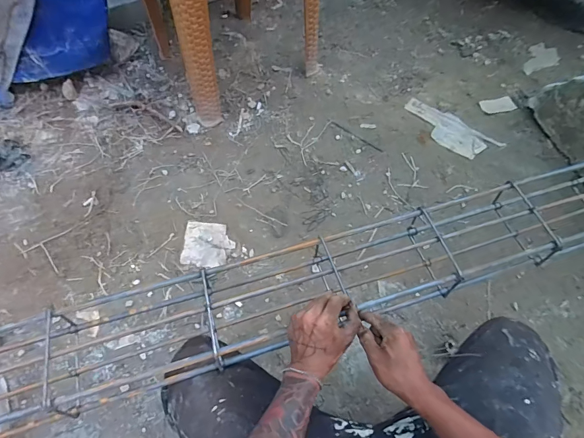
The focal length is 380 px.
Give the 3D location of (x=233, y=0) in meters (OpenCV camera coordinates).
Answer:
(-0.216, -0.802, 1.385)

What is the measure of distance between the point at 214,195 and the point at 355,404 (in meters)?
0.60

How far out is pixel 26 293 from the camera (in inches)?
34.06

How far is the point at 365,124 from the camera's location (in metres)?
1.14

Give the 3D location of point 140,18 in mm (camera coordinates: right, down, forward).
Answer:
(-536, -709, 1329)

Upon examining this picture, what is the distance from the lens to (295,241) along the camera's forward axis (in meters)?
0.94

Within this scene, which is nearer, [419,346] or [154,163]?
[419,346]

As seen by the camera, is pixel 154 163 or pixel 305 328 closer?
pixel 305 328

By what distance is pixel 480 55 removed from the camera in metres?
1.32

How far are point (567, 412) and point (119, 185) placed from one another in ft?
3.77

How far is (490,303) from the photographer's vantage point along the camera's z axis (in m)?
0.85

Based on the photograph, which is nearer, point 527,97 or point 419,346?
point 419,346

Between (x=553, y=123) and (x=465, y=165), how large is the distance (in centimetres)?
28.1

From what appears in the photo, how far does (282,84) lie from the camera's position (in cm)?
121.7

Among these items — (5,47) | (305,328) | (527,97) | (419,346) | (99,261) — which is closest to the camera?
(305,328)

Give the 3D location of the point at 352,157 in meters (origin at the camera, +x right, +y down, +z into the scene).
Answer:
(0.172, -0.177, 1.082)

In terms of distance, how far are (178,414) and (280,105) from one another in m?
0.91

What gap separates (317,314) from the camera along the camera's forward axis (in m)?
0.49

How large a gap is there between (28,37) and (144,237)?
2.141 feet

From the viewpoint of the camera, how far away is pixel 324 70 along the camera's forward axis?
1260 millimetres

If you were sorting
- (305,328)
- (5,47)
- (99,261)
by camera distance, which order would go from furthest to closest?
(5,47)
(99,261)
(305,328)

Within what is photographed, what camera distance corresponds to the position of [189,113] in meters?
1.15

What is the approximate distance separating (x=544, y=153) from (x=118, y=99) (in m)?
1.26
